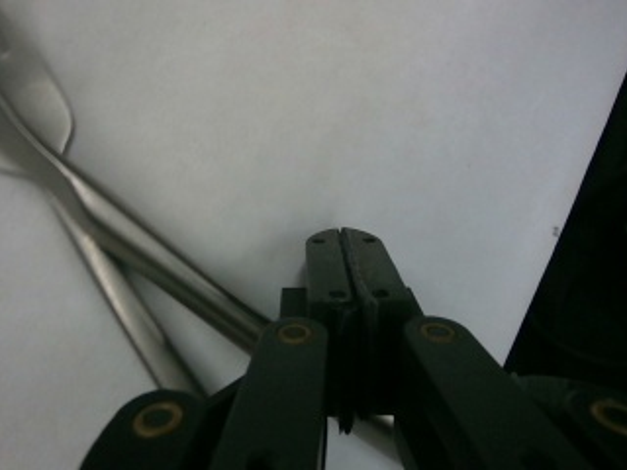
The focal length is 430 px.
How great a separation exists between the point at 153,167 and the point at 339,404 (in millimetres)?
68

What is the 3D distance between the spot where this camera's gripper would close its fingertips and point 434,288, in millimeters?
27

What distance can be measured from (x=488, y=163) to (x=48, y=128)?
0.12 meters

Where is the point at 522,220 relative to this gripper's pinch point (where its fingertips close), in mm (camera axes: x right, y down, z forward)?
(55, -12, 14)

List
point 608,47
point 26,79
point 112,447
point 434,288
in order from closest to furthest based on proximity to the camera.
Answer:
point 112,447, point 26,79, point 434,288, point 608,47

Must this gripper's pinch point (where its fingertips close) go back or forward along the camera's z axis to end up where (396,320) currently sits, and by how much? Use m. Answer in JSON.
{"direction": "back", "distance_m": 0.041}

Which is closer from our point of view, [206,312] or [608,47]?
[206,312]

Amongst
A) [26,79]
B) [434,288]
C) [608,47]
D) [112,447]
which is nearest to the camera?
[112,447]

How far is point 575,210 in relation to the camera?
0.706ft

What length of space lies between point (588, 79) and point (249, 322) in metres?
0.13

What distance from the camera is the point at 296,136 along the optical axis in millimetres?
111

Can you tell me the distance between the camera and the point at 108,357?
0.10m

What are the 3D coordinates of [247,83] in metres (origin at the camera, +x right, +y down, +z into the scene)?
(-0.017, -0.039, 0.109)

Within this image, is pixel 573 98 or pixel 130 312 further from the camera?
pixel 573 98

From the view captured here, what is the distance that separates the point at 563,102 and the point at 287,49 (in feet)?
0.29

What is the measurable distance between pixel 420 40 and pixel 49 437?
138 mm

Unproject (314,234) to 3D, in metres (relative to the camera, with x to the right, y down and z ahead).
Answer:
(0.000, 0.000, 0.111)

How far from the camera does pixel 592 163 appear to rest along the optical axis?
21.7cm

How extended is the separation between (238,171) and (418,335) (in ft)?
0.20

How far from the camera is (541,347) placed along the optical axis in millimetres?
204

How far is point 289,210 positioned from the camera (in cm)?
10.9

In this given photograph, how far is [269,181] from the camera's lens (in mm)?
108

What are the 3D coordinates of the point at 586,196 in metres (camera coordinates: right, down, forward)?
(0.138, -0.019, 0.215)

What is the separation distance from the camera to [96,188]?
97 mm

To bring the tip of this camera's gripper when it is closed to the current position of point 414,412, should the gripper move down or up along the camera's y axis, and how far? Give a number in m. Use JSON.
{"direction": "down", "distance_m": 0.020}

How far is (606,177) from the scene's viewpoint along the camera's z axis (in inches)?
8.50

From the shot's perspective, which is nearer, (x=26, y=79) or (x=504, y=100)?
(x=26, y=79)
